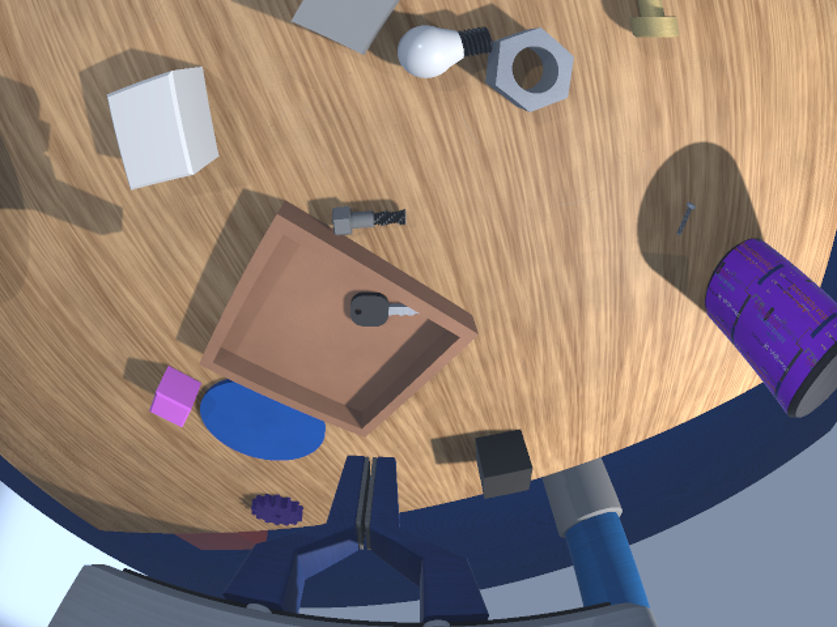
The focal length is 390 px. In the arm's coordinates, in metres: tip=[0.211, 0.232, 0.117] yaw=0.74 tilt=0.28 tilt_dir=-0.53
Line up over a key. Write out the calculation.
Key: pixel (374, 308)
Where the gripper would land: (371, 286)
Error right in the picture ≈ 0.001 m
Error up in the picture ≈ -0.012 m
Picture right, in the arm's axes = (cos(yaw), sin(yaw)) = (cos(0.74), sin(0.74)) = (0.738, 0.674)
Picture up, in the arm's axes = (-sin(yaw), cos(yaw)) = (-0.674, 0.738)
Move = error right × picture right + error up × picture up = 0.001 × (0.738, 0.674) + (-0.012) × (-0.674, 0.738) = (0.009, -0.008) m
New position = tip + move = (0.211, 0.232) + (0.009, -0.008) = (0.220, 0.224) m
Distance to move = √(0.009² + (-0.008)²) = 0.012 m
Lined up before moving (within 0.02 m)? 0.012 < 0.02, so yes
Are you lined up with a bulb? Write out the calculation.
Bulb: pixel (440, 48)
Where the gripper would land: (371, 286)
Error right in the picture ≈ 0.027 m
Error up in the picture ≈ 0.116 m
Picture right, in the arm's axes = (cos(yaw), sin(yaw)) = (cos(0.74), sin(0.74)) = (0.738, 0.674)
Picture up, in the arm's axes = (-sin(yaw), cos(yaw)) = (-0.674, 0.738)
Move = error right × picture right + error up × picture up = 0.027 × (0.738, 0.674) + 0.116 × (-0.674, 0.738) = (-0.058, 0.104) m
New position = tip + move = (0.211, 0.232) + (-0.058, 0.104) = (0.153, 0.336) m
Distance to move = √((-0.058)² + 0.104²) = 0.119 m
Lined up (within 0.02 m)? 0.119 ≥ 0.02, so no
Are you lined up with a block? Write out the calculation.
Block: pixel (164, 127)
Where the gripper would land: (371, 286)
Error right in the picture ≈ -0.079 m
Error up in the picture ≈ 0.095 m
Picture right, in the arm's axes = (cos(yaw), sin(yaw)) = (cos(0.74), sin(0.74)) = (0.738, 0.674)
Picture up, in the arm's axes = (-sin(yaw), cos(yaw)) = (-0.674, 0.738)
Move = error right × picture right + error up × picture up = -0.079 × (0.738, 0.674) + 0.095 × (-0.674, 0.738) = (-0.122, 0.017) m
New position = tip + move = (0.211, 0.232) + (-0.122, 0.017) = (0.089, 0.249) m
Distance to move = √((-0.122)² + 0.017²) = 0.123 m
Lined up (within 0.02 m)? 0.123 ≥ 0.02, so no
